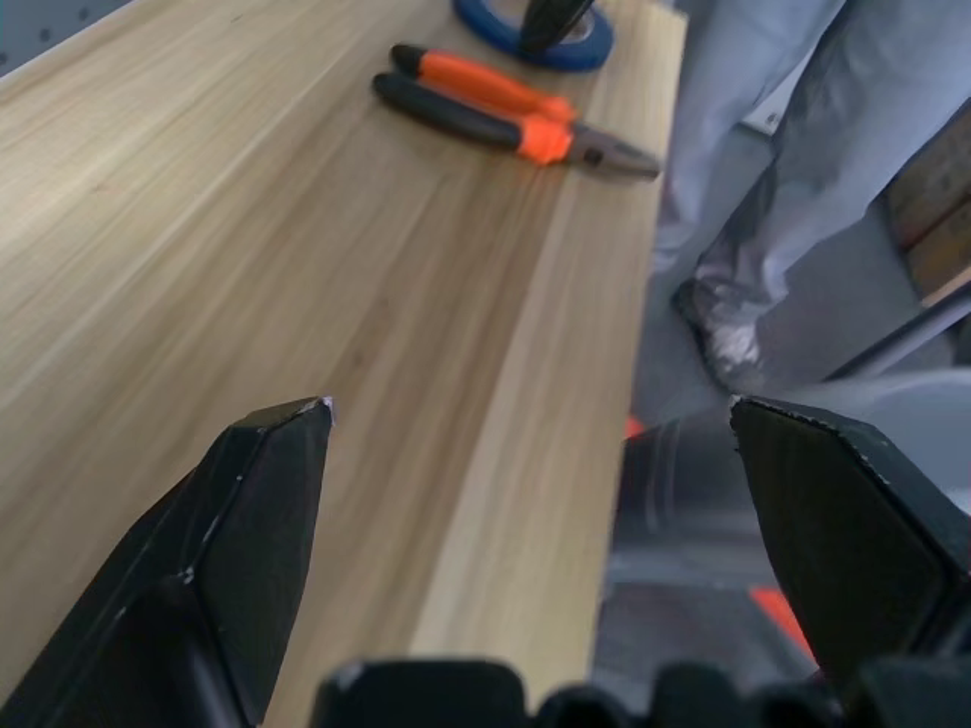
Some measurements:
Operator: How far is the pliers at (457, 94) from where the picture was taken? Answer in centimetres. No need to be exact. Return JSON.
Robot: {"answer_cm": 32}
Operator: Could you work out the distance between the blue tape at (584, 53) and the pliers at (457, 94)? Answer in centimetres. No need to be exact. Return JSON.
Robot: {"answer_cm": 12}
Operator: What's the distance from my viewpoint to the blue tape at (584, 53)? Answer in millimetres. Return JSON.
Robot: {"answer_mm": 387}
